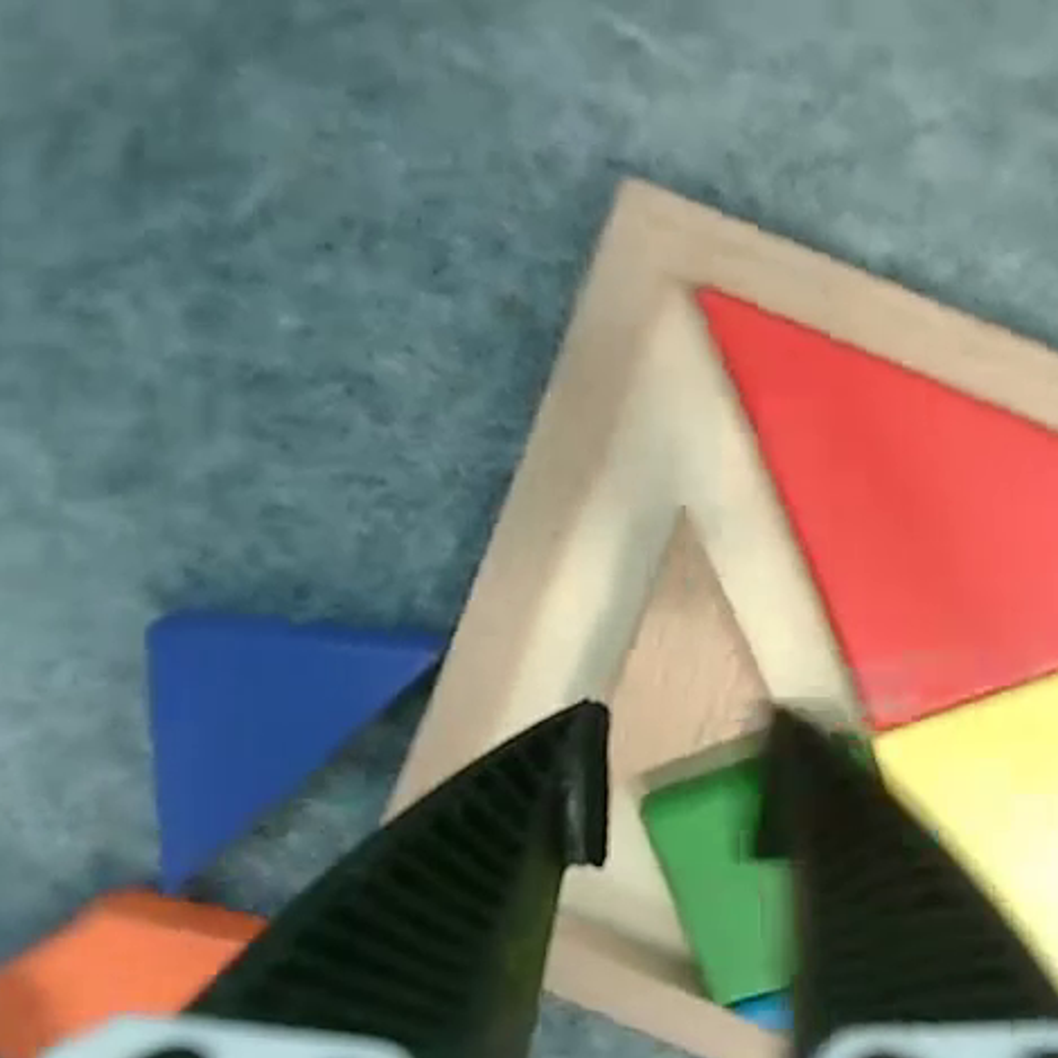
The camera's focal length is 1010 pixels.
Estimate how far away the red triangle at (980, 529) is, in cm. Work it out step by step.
Physical size ≈ 4.7 cm
Edge pixels: (900, 723), (1026, 421)
Apparent size = √((1026 − 900)² + (723 − 421)²) = 327 px
Depth = focal length × physical size ÷ apparent size = 1010 × 4.7 ÷ 327 = 14.5 cm
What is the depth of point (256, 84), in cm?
14.9
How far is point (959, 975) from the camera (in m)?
0.082
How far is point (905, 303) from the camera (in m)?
0.138
